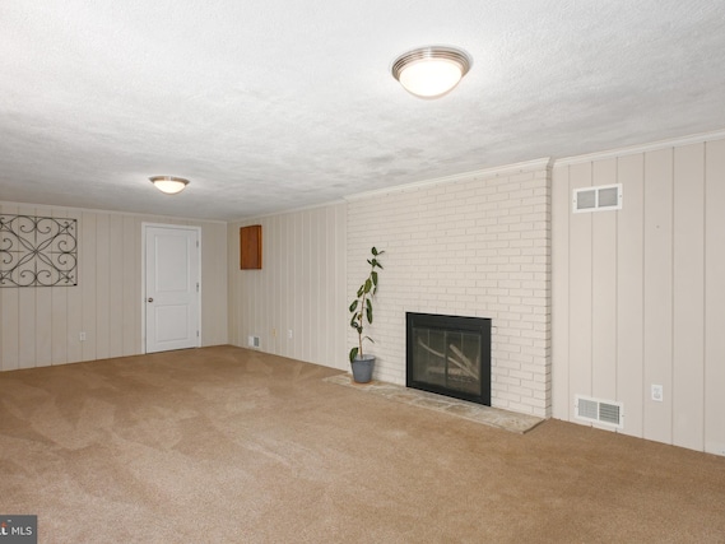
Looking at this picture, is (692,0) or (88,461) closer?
(692,0)

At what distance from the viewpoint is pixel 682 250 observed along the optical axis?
3299 mm

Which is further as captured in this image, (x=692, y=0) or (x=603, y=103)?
(x=603, y=103)

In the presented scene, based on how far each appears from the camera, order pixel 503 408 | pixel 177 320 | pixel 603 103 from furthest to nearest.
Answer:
pixel 177 320, pixel 503 408, pixel 603 103

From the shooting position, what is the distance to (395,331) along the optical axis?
5142mm

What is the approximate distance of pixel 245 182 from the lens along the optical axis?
15.4 feet

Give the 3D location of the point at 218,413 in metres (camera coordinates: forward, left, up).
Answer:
(4.05, 1.33, -1.30)

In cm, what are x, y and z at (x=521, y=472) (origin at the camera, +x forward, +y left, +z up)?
(288, -103, -130)

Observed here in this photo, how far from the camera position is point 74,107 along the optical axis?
2.54m

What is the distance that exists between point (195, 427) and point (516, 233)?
3.30 meters

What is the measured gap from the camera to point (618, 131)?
10.1 ft

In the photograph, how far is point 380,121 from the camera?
2.85 metres

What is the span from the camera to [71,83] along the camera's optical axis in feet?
7.25

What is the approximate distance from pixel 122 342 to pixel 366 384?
421cm

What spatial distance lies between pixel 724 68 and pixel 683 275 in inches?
65.9

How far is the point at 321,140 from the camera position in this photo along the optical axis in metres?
3.25

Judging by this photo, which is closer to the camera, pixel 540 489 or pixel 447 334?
pixel 540 489

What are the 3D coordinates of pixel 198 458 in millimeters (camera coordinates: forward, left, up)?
(3069, 1150, -1301)

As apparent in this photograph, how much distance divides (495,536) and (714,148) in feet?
9.93

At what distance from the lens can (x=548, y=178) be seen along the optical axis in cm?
393

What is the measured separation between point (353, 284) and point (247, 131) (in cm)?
292

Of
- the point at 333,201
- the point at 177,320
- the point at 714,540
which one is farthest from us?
the point at 177,320

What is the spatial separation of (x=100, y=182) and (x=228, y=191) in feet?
4.33
